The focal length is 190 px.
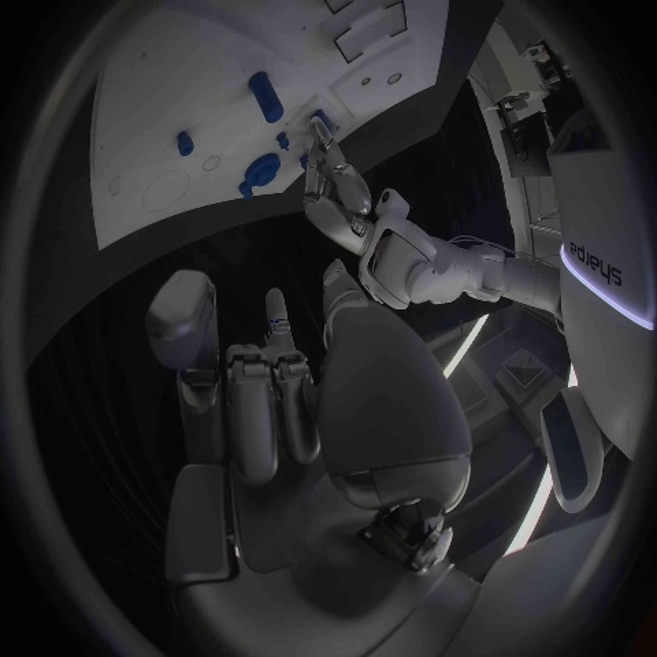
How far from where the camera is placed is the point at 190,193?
184 millimetres

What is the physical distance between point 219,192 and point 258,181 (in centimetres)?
6.3

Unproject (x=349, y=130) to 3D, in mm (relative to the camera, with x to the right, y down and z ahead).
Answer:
(48, -296, 269)

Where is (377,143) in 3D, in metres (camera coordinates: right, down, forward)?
(0.141, -0.392, 0.385)

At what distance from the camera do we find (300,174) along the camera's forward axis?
14.53 inches

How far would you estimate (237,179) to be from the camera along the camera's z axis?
0.237 meters

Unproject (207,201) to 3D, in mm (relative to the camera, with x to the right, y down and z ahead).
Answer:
(-184, -158, 231)

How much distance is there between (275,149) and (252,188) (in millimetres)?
92

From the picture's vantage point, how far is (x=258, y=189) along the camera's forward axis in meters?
0.314

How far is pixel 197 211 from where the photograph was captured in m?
0.242

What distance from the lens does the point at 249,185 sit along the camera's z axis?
0.252 m

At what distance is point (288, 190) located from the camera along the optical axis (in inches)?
16.85

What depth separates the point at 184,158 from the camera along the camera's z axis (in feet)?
0.412

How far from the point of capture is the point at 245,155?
19.6cm
